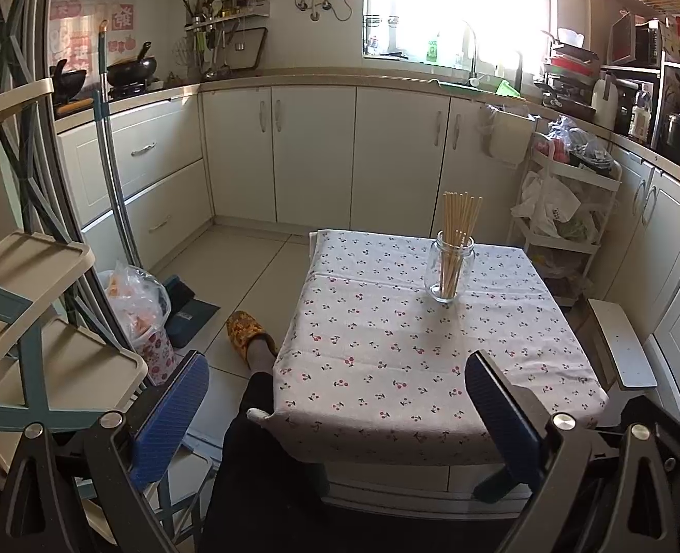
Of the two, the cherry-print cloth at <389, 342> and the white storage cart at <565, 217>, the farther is the white storage cart.
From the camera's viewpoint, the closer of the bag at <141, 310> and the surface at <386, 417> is the surface at <386, 417>.
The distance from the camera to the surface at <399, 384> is 419 millimeters.
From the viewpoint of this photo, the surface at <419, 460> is 374 millimeters away.
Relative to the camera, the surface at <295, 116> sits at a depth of 1215 millimeters.
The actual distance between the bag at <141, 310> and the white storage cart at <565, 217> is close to 1332 millimeters.
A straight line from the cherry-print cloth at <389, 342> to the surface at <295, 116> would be 1093 millimeters long.
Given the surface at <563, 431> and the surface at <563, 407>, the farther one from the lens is the surface at <563, 407>.
